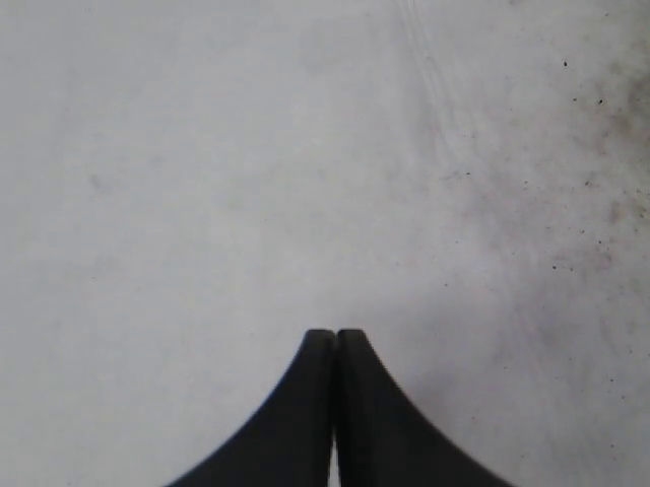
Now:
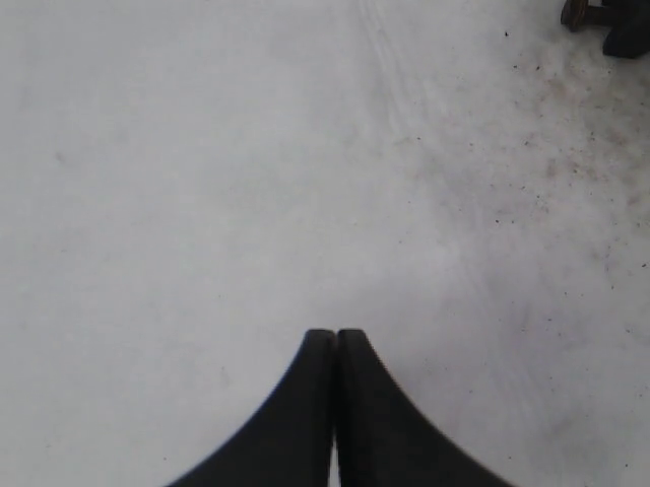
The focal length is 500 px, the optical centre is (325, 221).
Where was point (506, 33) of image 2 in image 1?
[565, 63]
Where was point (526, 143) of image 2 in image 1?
[587, 183]
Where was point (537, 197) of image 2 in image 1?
[599, 242]
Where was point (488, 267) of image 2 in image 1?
[542, 317]
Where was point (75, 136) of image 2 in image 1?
[113, 159]
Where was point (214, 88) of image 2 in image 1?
[254, 114]
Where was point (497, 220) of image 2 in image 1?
[553, 266]
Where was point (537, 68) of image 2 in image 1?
[600, 101]
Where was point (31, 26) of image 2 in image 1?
[74, 46]
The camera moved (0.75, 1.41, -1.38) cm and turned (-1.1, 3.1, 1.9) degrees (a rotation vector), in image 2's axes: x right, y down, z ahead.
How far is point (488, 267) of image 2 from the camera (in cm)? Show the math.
Same point in image 1: (542, 317)
Lens distortion: small
Corrected for the turn = (542, 317) rotated by (1.1, -3.1, -1.9) degrees = (513, 299)
Disparity in y = 299 − 267 = 32 px
Pixels from centre = 299 − 221 = 78 px
Depth = (focal length × move down − pixels from centre × move ahead) ÷ disparity = (500 × 1.41 − 78 × (-1.38)) ÷ 32 = (705 − (-107.64)) ÷ 32 = 812.64 ÷ 32 = 25.4 cm
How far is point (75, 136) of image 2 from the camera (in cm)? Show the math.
Same point in image 1: (113, 159)
Lens distortion: small
Corrected for the turn = (113, 159) rotated by (1.1, -3.1, -1.9) degrees = (78, 155)
Disparity in y = 155 − 136 = 19 px
Pixels from centre = 155 − 221 = -66 px
Depth = (focal length × move down − pixels from centre × move ahead) ÷ disparity = (500 × 1.41 − (-66) × (-1.38)) ÷ 19 = (705 − 91.08) ÷ 19 = 613.92 ÷ 19 = 32.3 cm
